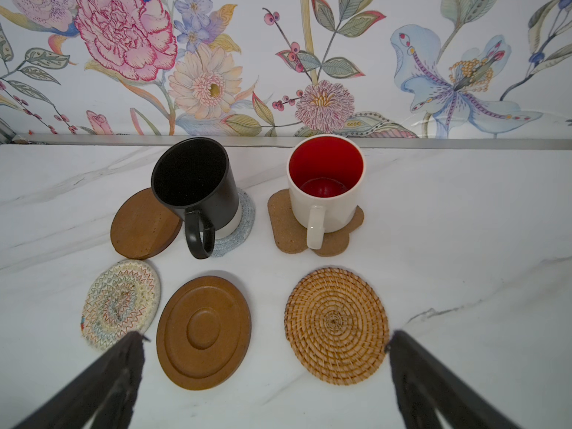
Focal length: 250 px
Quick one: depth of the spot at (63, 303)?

Around 31.2 centimetres.

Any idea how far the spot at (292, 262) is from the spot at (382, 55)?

Around 27.7 centimetres.

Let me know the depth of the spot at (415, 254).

Around 30.9 centimetres.

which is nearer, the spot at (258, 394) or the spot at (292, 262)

The spot at (258, 394).

